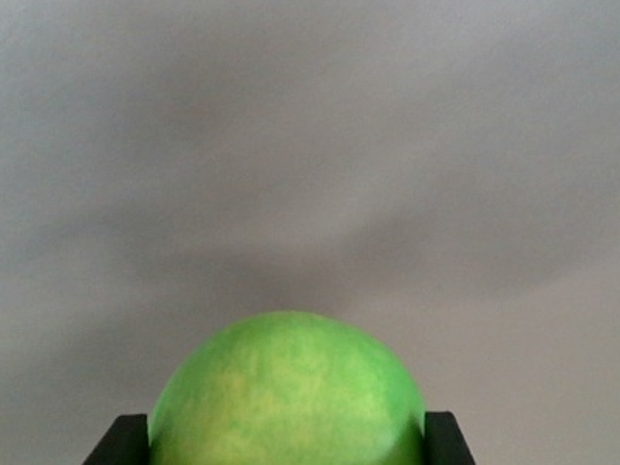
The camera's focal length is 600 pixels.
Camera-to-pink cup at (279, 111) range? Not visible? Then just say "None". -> None
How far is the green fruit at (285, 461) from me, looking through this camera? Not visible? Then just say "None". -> Depth: 0.137 metres.
